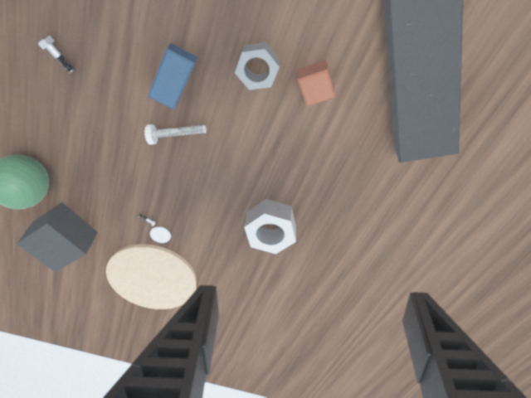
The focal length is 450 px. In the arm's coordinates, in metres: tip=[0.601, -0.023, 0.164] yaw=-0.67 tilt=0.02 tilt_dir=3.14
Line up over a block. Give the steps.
Block: at (316, 83)
Spot straight below the gripper: (306, 82)
Error right in the picture ≈ 0.006 m
Error up in the picture ≈ 0.000 m
Picture right, in the arm's axes = (cos(yaw), sin(yaw)) = (cos(-0.67), sin(-0.67)) = (0.784, -0.621)
Picture up, in the arm's axes = (-sin(yaw), cos(yaw)) = (0.621, 0.784)
Move = error right × picture right + error up × picture up = 0.006 × (0.784, -0.621) + 0.000 × (0.621, 0.784) = (0.005, -0.004) m
Goal = tip + move = (0.601, -0.023) + (0.005, -0.004) = (0.606, -0.027) m
Distance to move = √(0.005² + (-0.004)²) = 0.006 m
Lined up already (within 0.02 m)? 0.006 < 0.02, so yes
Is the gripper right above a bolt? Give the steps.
Bolt: at (171, 132)
Spot straight below the gripper: (306, 82)
Error right in the picture ≈ -0.097 m
Error up in the picture ≈ -0.045 m
Picture right, in the arm's axes = (cos(yaw), sin(yaw)) = (cos(-0.67), sin(-0.67)) = (0.784, -0.621)
Picture up, in the arm's axes = (-sin(yaw), cos(yaw)) = (0.621, 0.784)
Move = error right × picture right + error up × picture up = -0.097 × (0.784, -0.621) + (-0.045) × (0.621, 0.784) = (-0.104, 0.025) m
Goal = tip + move = (0.601, -0.023) + (-0.104, 0.025) = (0.497, 0.002) m
Distance to move = √((-0.104)² + 0.025²) = 0.107 m
Lined up (within 0.02 m)? 0.107 ≥ 0.02, so no
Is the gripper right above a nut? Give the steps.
Nut: at (254, 78)
Spot straight below the gripper: (306, 82)
Error right in the picture ≈ -0.035 m
Error up in the picture ≈ -0.003 m
Picture right, in the arm's axes = (cos(yaw), sin(yaw)) = (cos(-0.67), sin(-0.67)) = (0.784, -0.621)
Picture up, in the arm's axes = (-sin(yaw), cos(yaw)) = (0.621, 0.784)
Move = error right × picture right + error up × picture up = -0.035 × (0.784, -0.621) + (-0.003) × (0.621, 0.784) = (-0.029, 0.019) m
Goal = tip + move = (0.601, -0.023) + (-0.029, 0.019) = (0.572, -0.004) m
Distance to move = √((-0.029)² + 0.019²) = 0.035 m
Lined up (within 0.02 m)? 0.035 ≥ 0.02, so no
